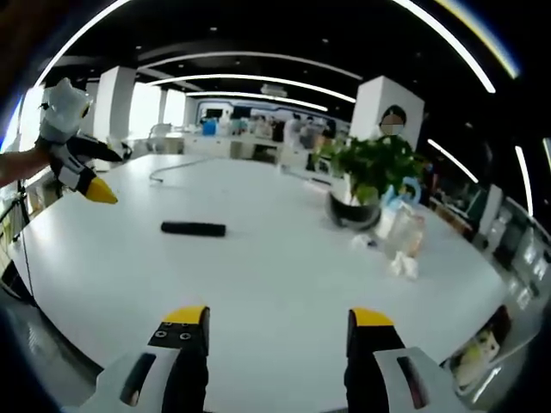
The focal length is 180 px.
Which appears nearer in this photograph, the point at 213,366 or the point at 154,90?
the point at 213,366

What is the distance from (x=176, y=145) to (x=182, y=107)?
13.805 ft

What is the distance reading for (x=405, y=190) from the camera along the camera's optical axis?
1.350 feet

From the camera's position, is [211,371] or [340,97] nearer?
[211,371]

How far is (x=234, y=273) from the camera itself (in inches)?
11.58

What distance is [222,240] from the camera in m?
0.367

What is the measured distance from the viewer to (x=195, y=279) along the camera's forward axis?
26.3 centimetres

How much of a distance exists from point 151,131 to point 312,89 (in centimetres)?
474.4

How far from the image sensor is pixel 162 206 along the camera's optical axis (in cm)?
44.3

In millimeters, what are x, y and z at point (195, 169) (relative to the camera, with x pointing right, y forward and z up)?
(-387, 786, 254)

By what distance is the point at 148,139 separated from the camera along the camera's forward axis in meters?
2.268

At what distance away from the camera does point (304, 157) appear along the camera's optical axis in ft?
8.798

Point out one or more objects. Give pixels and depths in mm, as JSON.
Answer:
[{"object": "remote", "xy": [193, 228], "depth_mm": 366}, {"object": "table", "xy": [284, 266], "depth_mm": 332}, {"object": "potted green plant", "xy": [374, 172], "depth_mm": 460}]

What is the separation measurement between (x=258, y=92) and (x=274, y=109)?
0.838 m

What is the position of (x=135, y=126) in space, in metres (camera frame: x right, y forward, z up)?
(-3.973, 3.430, 2.706)

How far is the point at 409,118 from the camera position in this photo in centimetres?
217.2

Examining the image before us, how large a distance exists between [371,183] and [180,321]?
54.9 centimetres

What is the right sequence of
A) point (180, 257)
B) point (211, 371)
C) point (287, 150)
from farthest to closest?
1. point (287, 150)
2. point (180, 257)
3. point (211, 371)
